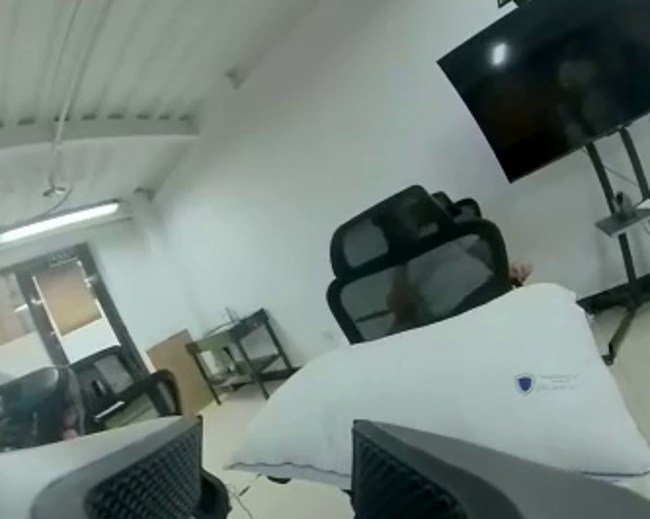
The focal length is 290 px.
Measured from the camera, is the point at (276,328) farther than the point at (92,38)? Yes or no?
Yes
Measured from the camera, is the point at (227,436) farther than the point at (49,145)? Yes or no?
Yes
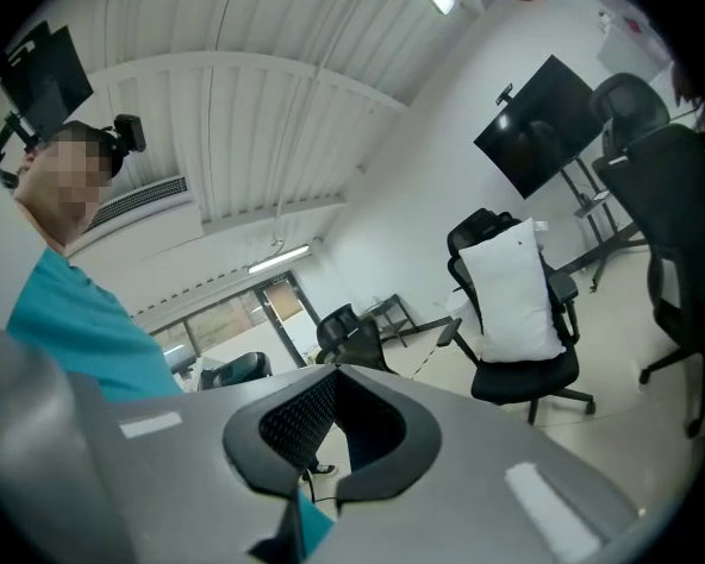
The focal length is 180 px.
Measured from the camera, is the point at (255,300) farther than the point at (451,177)? Yes or no?
Yes
Measured from the camera, is the point at (199,139) farther than the point at (287,315)? Yes or no?
No
